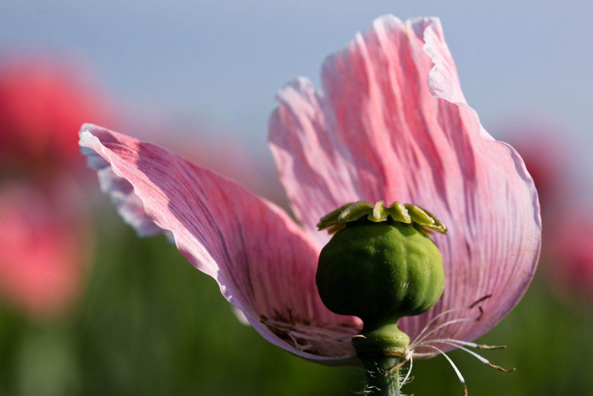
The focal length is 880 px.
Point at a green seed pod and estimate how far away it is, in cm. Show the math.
Position in the image: (380, 270)
Opposite edges: (379, 201), (380, 354)
Size in the image = √((380 - 379)² + (354 - 201)²) = 153 px
Physical size ≈ 2.7 cm
Depth = focal length · physical size / size in the image = 880 · 2.7 / 153 = 15.5 cm
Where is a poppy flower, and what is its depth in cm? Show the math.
Position in the image: (339, 165)
Opposite edges: (118, 208), (531, 179)
Size in the image = √((531 - 118)² + (208 - 179)²) = 414 px
Physical size ≈ 8.5 cm
Depth = focal length · physical size / size in the image = 880 · 8.5 / 414 = 18.1 cm
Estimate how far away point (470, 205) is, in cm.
17.9
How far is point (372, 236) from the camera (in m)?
0.155
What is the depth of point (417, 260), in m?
0.155
